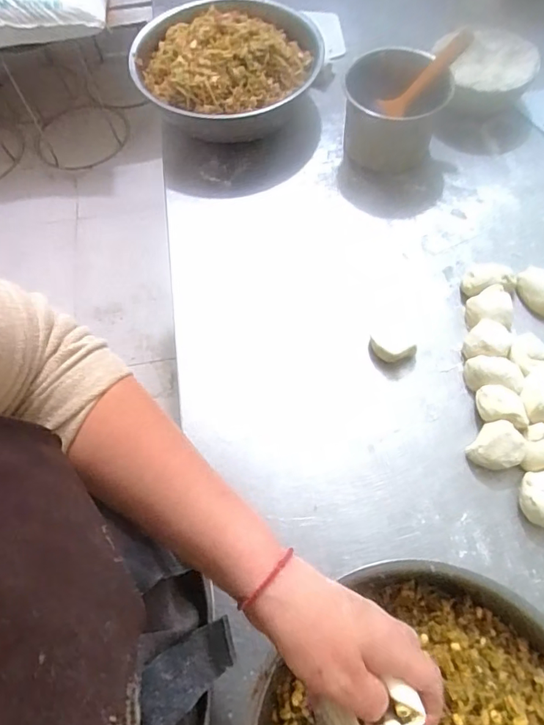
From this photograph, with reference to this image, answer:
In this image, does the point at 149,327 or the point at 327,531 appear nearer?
the point at 327,531

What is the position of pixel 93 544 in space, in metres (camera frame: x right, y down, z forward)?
(-0.075, 0.076, 0.202)

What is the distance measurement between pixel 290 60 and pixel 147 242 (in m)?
0.99

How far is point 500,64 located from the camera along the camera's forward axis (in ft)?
2.17

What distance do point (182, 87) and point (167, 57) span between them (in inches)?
3.04

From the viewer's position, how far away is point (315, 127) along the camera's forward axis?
2.281 ft

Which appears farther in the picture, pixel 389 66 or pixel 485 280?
pixel 389 66

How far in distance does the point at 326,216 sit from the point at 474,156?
0.22 m

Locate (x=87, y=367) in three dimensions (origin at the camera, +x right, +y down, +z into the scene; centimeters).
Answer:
(-11.6, 0.3, 30.4)

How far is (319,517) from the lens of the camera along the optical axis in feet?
1.55

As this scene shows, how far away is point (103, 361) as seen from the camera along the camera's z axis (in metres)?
0.31

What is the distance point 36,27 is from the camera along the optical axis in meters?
1.32

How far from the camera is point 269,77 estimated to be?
0.65 meters

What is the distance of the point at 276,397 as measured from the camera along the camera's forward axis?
2.003 feet

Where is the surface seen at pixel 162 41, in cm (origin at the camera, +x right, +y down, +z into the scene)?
(-16.0, -46.8, 70.6)

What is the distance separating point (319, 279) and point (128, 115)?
1.67m

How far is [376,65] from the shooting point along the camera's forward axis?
0.61 metres

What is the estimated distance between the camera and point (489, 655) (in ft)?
1.23

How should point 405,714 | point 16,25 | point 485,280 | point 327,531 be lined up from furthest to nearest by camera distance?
point 16,25 > point 485,280 > point 327,531 > point 405,714

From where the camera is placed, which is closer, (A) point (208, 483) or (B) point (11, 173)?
(A) point (208, 483)

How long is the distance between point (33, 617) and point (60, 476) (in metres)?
0.06

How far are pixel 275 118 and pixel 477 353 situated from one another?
0.41 m

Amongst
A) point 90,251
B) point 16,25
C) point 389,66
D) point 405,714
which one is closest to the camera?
point 405,714
